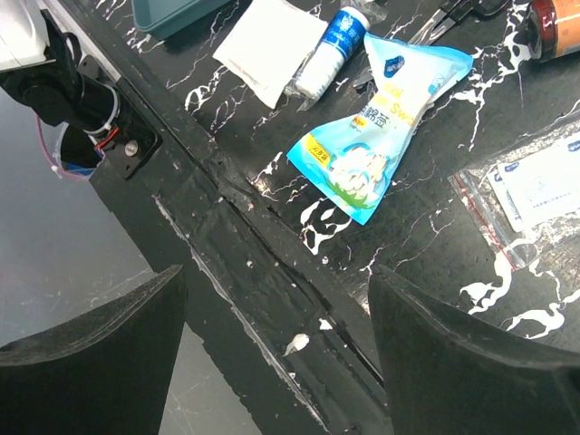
Input: To set a block down between the brown bottle located at (570, 24) and the blue-and-white plastic packet located at (346, 156) in the image, which side of the blue-and-white plastic packet located at (346, 156) should it go on, left or right?
Output: right
Input: From the camera's view, the blue-and-white plastic packet located at (346, 156) is not on which side of the brown bottle located at (570, 24): left or right?
Output: right
